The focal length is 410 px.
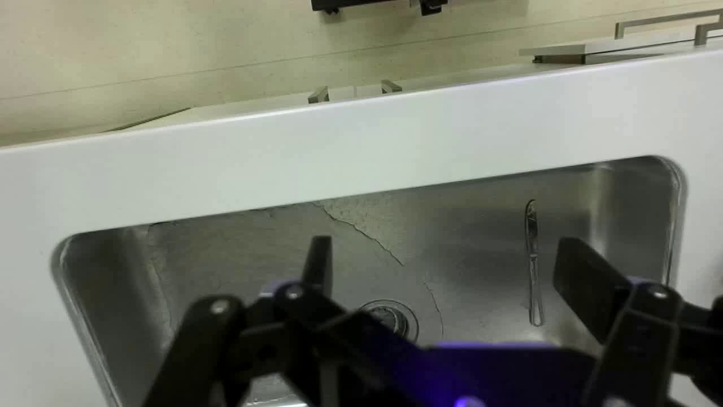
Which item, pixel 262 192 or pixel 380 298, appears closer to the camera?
pixel 262 192

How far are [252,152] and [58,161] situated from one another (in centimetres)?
19.9

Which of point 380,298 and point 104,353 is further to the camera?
point 380,298

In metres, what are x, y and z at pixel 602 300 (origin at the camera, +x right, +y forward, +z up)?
(0.074, 0.129, -0.030)

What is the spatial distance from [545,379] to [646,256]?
1.900ft

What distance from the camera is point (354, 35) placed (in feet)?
3.389

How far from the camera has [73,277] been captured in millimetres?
489

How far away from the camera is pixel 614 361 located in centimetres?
8.1

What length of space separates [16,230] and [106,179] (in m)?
0.122

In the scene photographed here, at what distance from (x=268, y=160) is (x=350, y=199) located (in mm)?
187

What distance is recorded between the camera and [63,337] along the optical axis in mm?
503

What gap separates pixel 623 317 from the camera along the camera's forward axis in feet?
0.317

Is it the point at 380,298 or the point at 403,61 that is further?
the point at 403,61

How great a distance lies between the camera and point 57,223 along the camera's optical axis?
1.477 feet

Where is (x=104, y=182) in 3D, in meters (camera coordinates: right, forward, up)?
(-0.274, 0.437, 0.023)

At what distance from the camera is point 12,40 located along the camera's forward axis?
3.391 feet

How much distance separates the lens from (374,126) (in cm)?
43.2
